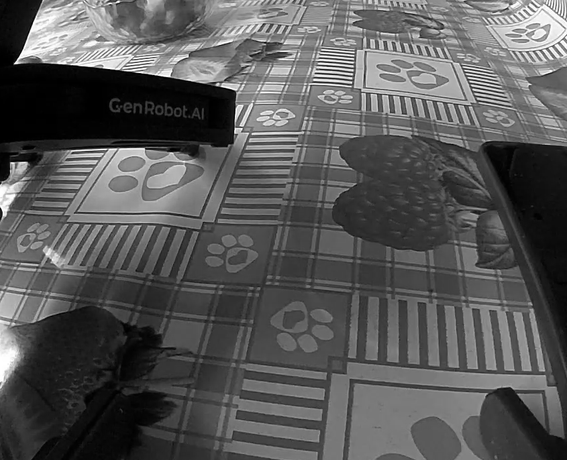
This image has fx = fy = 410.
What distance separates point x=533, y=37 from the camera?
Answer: 29.9 cm.
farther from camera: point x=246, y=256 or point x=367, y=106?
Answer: Point x=367, y=106.
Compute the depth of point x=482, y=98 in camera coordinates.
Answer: 23.1 cm.
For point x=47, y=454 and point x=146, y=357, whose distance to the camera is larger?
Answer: Point x=146, y=357.
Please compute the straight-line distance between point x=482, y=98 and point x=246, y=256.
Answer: 18.7 cm.
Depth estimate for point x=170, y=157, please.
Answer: 19.2 cm.
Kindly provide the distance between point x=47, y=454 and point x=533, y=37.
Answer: 42.6 cm.
